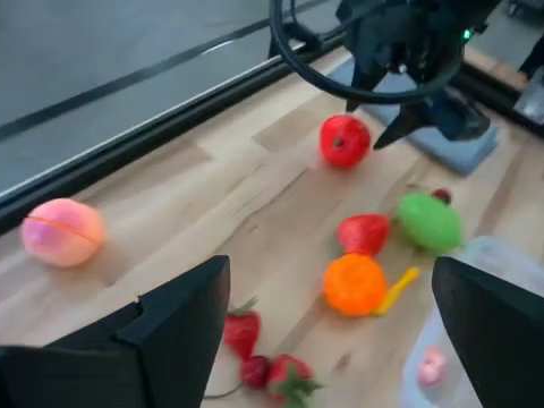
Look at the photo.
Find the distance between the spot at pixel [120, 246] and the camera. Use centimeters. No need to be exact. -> 32 centimeters
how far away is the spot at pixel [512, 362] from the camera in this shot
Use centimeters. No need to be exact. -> 7 centimeters
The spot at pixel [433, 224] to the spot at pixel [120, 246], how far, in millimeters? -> 285 millimeters
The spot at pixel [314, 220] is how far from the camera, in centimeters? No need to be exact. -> 37 centimeters
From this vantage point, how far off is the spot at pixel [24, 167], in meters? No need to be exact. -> 1.39 meters
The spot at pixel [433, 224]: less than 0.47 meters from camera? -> yep
